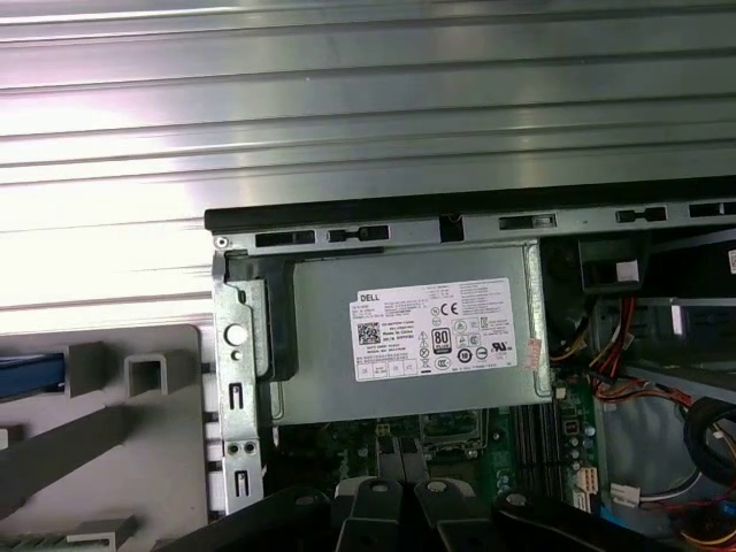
| 3D dist the power supply at (420,338) to the grey fixture at (139,450) | 27cm |
| depth separation the power supply at (420,338) to the grey fixture at (139,450) | 14cm |
| camera-to-surface at (305,243) distance | 21cm |
